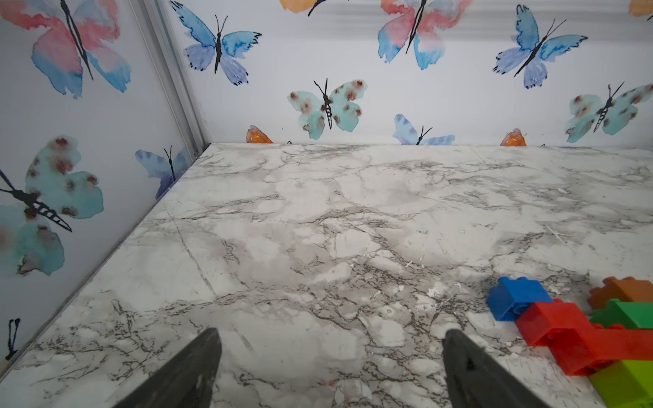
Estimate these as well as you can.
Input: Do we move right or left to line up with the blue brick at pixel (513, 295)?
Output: Right.
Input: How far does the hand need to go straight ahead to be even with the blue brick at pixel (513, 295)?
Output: Around 2.9 inches.
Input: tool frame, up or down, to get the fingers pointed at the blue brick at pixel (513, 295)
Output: Down.
